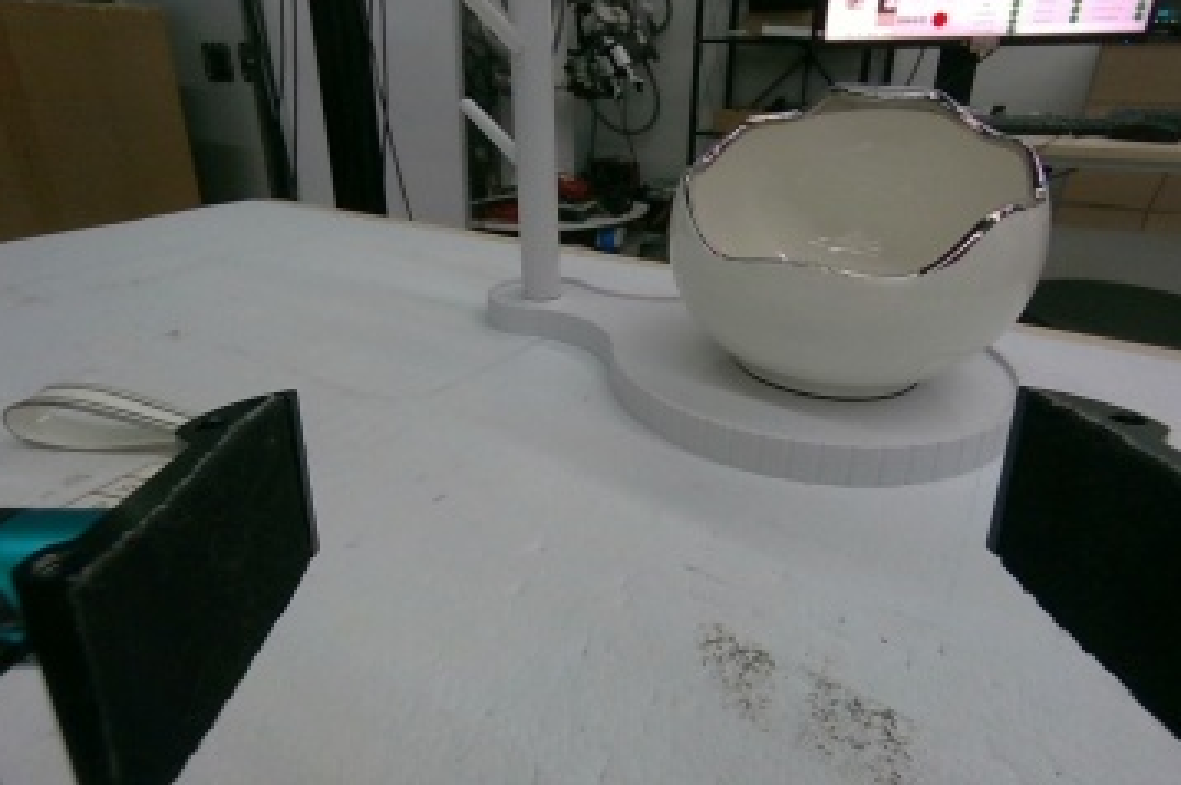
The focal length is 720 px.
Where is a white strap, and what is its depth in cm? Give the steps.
Position in the image: (77, 413)
Edge pixels: (4, 415), (189, 415)
Span in pixels = 189 - 4 = 185 px
Actual span ≈ 6.9 cm
Depth = focal length * actual span / span in pixels = 720 * 6.9 / 185 = 26.9 cm
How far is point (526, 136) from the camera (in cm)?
34.6
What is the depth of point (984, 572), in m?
0.20
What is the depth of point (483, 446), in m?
0.26
